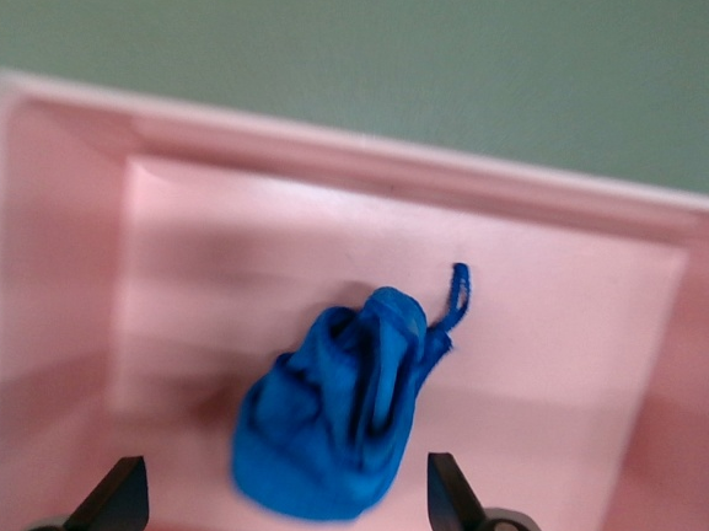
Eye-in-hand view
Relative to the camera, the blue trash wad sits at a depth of 0.223 m.
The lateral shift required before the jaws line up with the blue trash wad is 0.022 m right.
